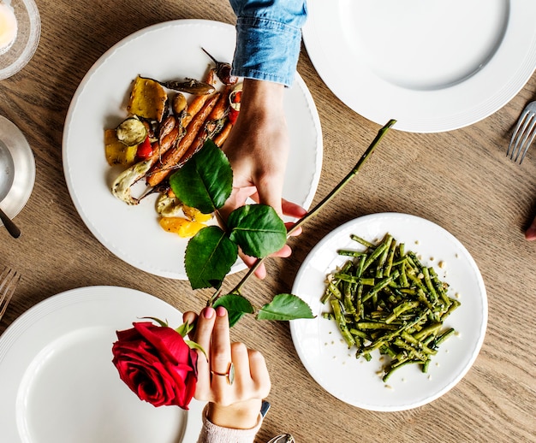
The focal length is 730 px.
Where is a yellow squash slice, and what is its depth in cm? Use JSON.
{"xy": [147, 99], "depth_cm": 77.4}
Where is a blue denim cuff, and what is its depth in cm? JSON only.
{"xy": [266, 50], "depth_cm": 71.6}
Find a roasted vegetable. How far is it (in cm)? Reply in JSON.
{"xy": [181, 145], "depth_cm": 80.5}
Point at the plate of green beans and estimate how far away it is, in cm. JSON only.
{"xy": [390, 312], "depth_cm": 81.9}
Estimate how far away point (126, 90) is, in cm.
77.5
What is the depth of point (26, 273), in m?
0.808
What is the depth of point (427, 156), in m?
0.833
